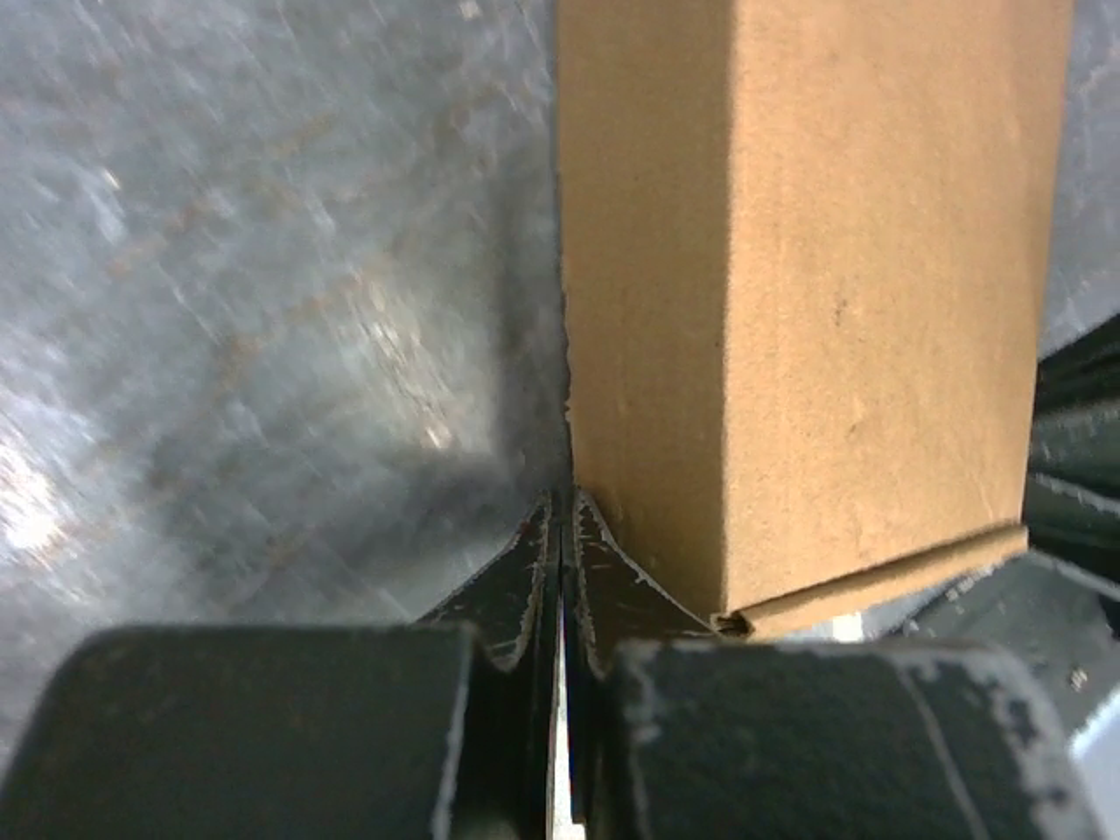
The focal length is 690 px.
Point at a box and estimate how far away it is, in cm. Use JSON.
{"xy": [807, 188], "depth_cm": 10.8}
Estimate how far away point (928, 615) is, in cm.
23.4
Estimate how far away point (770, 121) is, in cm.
10.1
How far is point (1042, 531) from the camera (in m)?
0.174
